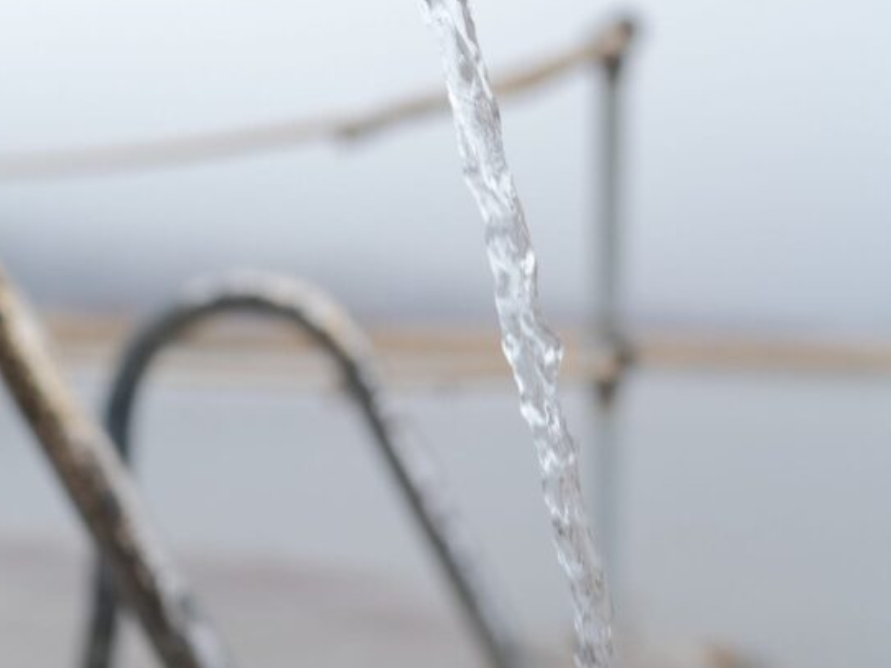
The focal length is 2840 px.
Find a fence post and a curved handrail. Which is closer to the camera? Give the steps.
Fence post: pixel (607, 306), depth ≈ 462.8 cm
Curved handrail: pixel (407, 484), depth ≈ 357.4 cm
Depths: 357.4 < 462.8
Closer to the camera: curved handrail
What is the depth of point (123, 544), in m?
2.83
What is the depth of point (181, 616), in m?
2.79
